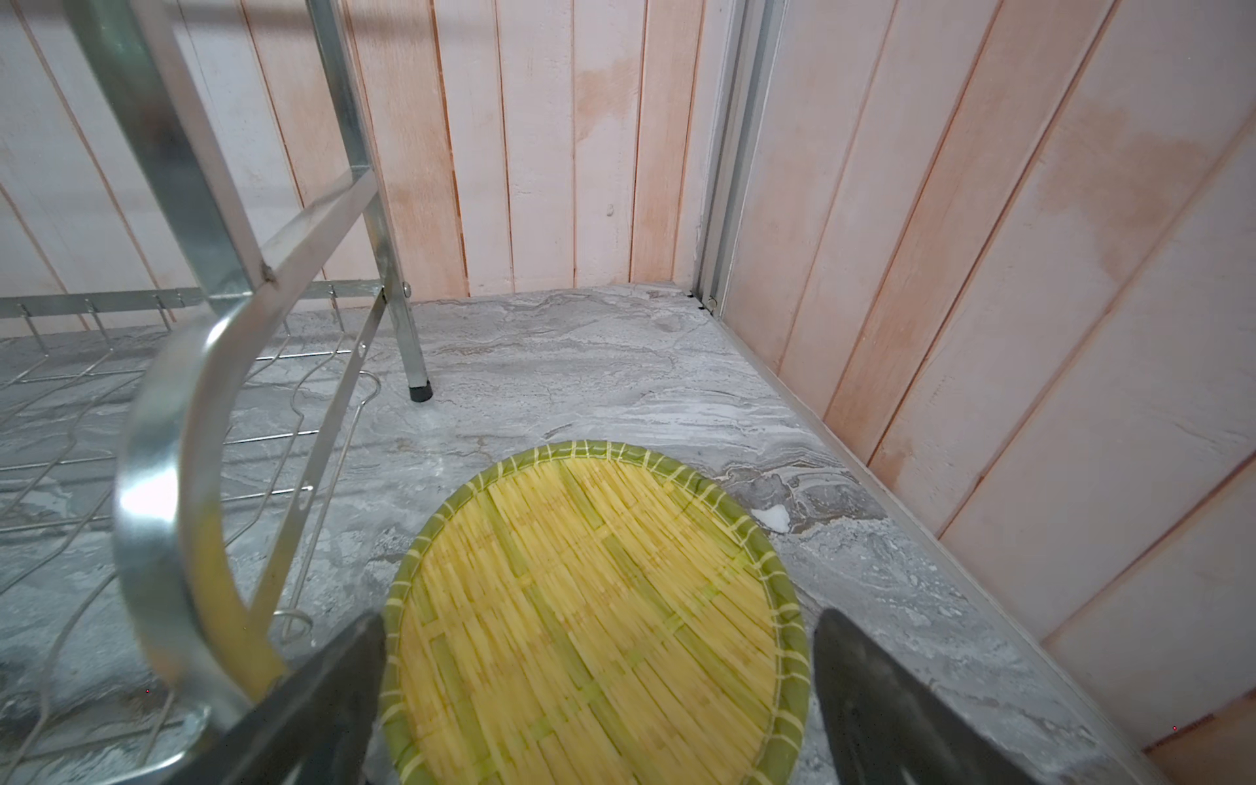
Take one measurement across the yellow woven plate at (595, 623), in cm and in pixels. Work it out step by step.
True size ≈ 17.5 cm
Edges: (384, 613), (799, 613)
Apparent size = 799 - 384 = 415 px
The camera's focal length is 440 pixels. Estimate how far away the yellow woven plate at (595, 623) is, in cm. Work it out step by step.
Depth = focal length × true size / apparent size = 440 × 17.5 / 415 = 18.6 cm
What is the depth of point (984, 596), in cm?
27.5
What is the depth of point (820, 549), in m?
0.240
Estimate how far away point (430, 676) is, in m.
0.169
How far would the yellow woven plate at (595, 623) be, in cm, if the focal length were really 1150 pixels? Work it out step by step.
Depth = focal length × true size / apparent size = 1150 × 17.5 / 415 = 48.5 cm
